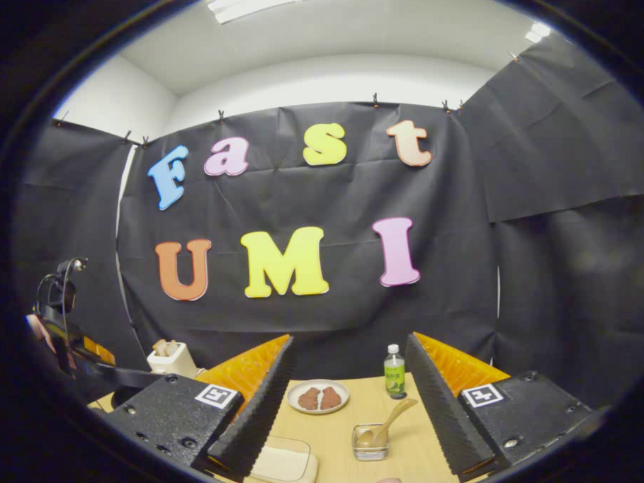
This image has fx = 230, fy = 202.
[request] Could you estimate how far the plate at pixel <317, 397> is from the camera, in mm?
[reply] 579 mm
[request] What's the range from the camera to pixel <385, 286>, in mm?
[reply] 892 mm
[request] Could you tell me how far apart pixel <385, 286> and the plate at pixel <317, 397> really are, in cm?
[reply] 55.9 cm
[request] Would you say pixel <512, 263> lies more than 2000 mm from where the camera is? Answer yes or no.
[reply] No
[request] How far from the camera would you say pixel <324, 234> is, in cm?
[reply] 96.2 cm
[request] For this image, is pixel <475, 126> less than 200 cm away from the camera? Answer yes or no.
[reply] Yes
